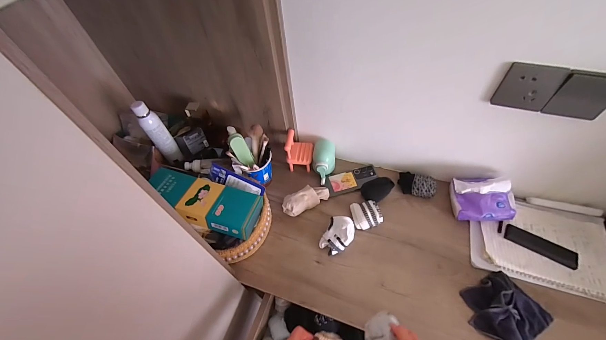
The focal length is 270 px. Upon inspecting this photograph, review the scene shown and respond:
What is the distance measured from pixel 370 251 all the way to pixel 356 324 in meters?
0.158

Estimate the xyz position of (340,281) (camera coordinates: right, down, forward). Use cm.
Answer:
(8.6, 25.6, 61.0)

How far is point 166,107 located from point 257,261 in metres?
0.562

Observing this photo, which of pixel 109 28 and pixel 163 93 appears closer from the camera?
pixel 109 28

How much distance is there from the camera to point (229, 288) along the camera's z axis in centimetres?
59.0

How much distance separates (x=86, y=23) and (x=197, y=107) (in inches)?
12.31

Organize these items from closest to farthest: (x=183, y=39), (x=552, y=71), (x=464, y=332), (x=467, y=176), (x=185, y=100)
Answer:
(x=552, y=71)
(x=464, y=332)
(x=183, y=39)
(x=467, y=176)
(x=185, y=100)

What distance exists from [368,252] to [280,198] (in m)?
0.275

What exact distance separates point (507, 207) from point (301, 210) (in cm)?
47.5

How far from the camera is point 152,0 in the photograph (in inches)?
21.71

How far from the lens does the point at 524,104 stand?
48.9cm

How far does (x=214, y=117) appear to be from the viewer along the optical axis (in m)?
0.789

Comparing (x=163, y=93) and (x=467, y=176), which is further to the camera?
(x=163, y=93)

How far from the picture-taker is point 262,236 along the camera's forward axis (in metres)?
0.658

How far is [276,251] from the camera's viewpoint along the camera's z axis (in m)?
0.656

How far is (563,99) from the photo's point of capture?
496 mm

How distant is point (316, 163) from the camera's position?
0.726 metres

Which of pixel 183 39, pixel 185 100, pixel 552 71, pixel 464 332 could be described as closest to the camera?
pixel 552 71

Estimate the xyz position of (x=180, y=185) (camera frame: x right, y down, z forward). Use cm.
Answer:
(-28.8, 3.7, 62.3)

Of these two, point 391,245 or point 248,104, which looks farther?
point 248,104

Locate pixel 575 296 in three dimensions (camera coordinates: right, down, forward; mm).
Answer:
(555, 259, 542)

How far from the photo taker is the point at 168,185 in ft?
2.005

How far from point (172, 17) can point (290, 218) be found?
21.31 inches
